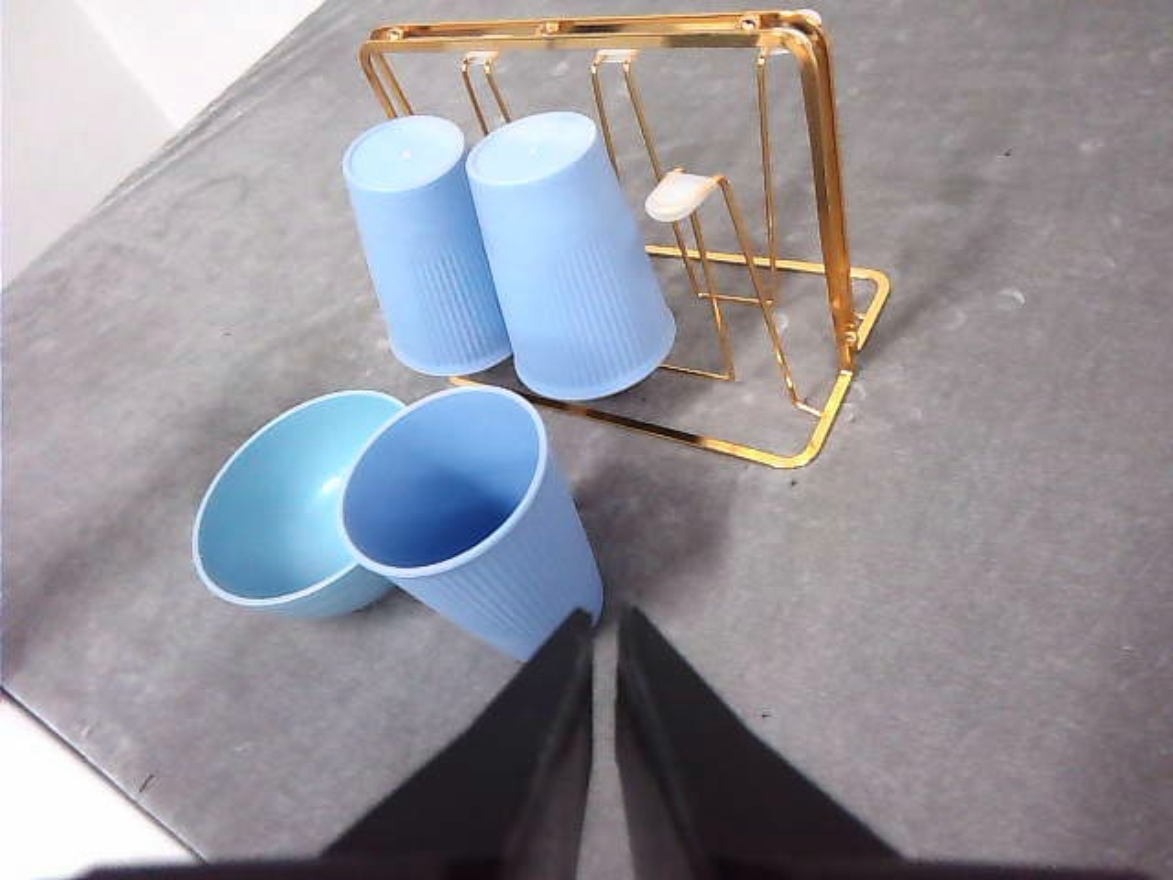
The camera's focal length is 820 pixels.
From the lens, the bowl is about 42 cm away.
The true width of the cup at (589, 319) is 7 cm.
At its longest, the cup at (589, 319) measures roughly 13 cm.
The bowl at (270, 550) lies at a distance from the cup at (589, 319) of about 20 cm.
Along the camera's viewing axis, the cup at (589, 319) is 36 cm out.
